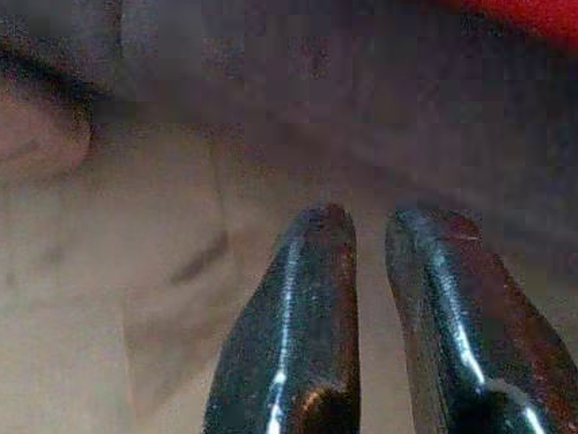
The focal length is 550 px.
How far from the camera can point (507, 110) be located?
245 mm

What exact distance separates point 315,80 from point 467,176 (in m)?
0.095

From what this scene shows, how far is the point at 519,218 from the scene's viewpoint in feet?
0.911

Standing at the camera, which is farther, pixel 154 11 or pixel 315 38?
pixel 154 11

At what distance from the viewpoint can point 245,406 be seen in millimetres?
59

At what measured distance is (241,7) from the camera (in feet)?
0.957

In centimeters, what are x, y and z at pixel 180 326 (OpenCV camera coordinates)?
(-13.0, 13.1, 68.6)

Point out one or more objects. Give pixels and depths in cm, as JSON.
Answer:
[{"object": "floor", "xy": [61, 310], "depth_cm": 73.1}]

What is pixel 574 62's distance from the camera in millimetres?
221

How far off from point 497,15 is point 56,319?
0.673m

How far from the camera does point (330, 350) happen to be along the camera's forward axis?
62mm

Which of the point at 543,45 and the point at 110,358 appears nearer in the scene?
the point at 543,45

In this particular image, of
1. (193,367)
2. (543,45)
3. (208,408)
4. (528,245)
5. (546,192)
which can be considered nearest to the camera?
(208,408)

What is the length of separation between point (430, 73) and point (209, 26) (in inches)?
5.09

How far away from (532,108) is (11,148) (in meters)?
0.564

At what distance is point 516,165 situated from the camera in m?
0.257

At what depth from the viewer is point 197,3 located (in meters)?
0.306

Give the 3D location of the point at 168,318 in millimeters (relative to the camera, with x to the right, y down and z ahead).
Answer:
(-146, 122, 693)
